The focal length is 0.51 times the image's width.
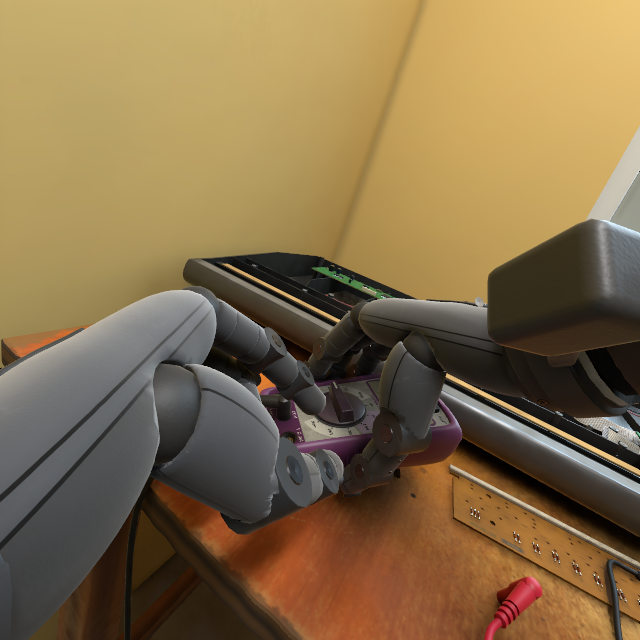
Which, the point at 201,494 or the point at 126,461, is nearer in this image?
the point at 126,461

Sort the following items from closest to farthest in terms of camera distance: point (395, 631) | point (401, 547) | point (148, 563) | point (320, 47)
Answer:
1. point (395, 631)
2. point (401, 547)
3. point (320, 47)
4. point (148, 563)

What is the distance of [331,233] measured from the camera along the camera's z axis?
841 mm

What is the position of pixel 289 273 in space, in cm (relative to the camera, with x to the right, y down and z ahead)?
(-6.0, -9.1, 66.7)

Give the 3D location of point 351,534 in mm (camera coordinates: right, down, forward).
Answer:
(19, 128, 203)

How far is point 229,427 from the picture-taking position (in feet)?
0.279

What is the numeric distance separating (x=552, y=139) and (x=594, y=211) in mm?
184

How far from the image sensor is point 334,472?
0.474ft

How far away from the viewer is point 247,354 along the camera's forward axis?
154 millimetres

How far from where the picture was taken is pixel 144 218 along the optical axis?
1.331ft

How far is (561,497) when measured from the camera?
12.06 inches

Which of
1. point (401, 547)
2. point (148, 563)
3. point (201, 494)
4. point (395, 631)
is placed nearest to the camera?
point (201, 494)

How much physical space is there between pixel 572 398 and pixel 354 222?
80.5 cm

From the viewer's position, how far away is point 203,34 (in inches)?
14.62

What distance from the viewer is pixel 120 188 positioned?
0.367m

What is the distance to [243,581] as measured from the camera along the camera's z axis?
0.529 feet

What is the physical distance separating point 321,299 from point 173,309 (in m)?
0.384

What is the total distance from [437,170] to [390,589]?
0.793 metres

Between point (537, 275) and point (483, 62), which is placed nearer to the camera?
point (537, 275)

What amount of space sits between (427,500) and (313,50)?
2.021ft

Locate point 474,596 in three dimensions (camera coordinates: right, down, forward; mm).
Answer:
(87, 156, 192)

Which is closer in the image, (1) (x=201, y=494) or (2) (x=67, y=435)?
(2) (x=67, y=435)

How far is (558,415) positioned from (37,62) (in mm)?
558
